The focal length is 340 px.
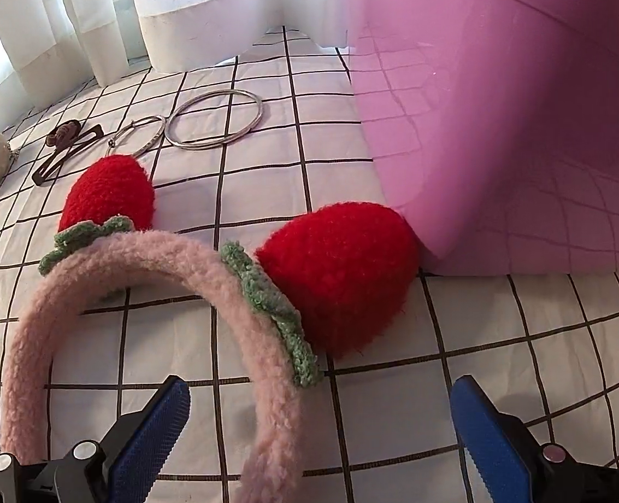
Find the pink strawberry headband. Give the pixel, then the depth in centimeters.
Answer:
(264,360), 10.0 centimeters

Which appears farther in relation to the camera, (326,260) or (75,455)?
(326,260)

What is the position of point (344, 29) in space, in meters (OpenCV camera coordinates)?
(0.030, -0.208, 0.262)

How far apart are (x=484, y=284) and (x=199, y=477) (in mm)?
153

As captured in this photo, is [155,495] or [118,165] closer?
[155,495]

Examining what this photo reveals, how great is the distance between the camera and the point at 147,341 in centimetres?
13.6

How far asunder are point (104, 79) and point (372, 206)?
327mm

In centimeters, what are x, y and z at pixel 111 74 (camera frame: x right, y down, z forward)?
(-20.7, -19.4, 27.5)

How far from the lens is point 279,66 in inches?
10.45

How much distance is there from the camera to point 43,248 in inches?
6.63

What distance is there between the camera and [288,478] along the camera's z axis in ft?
0.272

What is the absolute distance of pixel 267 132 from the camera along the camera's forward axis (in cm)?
21.0

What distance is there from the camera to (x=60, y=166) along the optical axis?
0.213 m

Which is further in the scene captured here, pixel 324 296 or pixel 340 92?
pixel 340 92

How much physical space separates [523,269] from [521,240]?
0.035m

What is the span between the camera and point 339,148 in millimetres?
199

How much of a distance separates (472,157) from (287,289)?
2.81 inches

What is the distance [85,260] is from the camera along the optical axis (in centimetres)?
12.5
